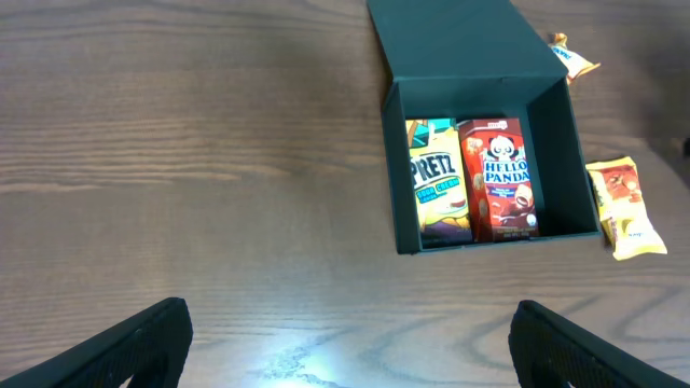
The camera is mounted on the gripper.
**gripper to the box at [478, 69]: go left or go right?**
Right!

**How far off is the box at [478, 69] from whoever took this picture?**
Approximately 384 millimeters.

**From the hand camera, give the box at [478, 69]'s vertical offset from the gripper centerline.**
Move 27 millimeters up.

